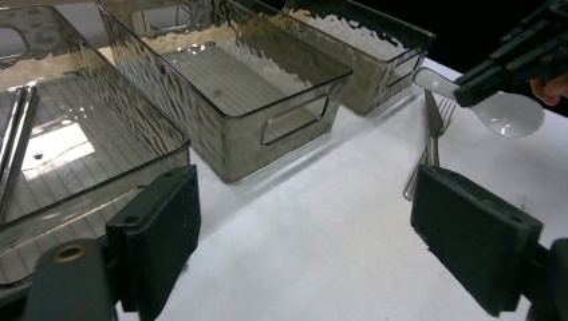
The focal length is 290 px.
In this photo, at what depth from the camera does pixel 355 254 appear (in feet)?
0.77

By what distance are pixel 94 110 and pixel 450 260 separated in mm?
344

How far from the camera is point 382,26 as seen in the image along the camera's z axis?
1.470 feet

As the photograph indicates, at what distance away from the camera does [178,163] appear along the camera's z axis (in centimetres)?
18.8

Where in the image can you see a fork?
(445, 119)

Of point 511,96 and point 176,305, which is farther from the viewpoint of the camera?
point 511,96

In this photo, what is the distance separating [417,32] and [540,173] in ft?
0.79

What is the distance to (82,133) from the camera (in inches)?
11.05

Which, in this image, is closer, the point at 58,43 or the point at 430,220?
the point at 430,220

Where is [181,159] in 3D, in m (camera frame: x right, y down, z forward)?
(-0.066, -0.001, 0.188)

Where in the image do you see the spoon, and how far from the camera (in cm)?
(504, 113), 28.3 cm

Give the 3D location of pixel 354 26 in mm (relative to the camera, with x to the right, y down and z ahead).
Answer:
(116, -224, 480)

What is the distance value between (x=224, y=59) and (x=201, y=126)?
21.2 centimetres

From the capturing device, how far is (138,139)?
10.95 inches

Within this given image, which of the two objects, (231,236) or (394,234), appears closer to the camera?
(231,236)

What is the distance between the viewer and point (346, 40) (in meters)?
0.50

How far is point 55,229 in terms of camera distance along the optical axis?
0.495 feet

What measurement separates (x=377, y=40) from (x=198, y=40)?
11.02 inches

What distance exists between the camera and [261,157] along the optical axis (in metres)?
0.27
